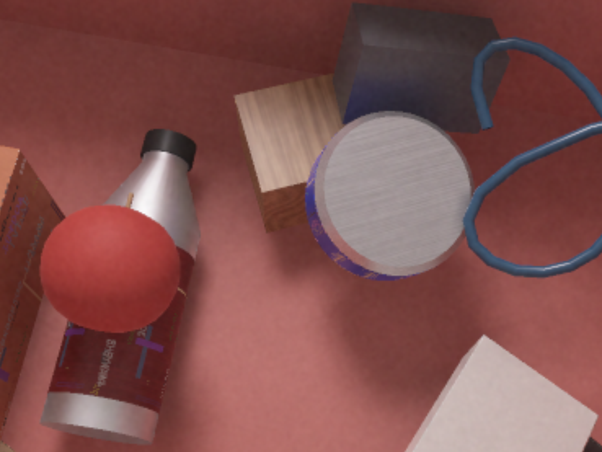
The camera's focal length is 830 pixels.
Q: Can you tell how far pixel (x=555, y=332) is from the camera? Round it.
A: Approx. 19 in
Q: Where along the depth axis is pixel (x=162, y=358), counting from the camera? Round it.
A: Approx. 17 in
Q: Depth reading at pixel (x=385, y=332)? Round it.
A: Approx. 19 in
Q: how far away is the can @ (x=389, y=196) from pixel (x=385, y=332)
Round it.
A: Approx. 4 in
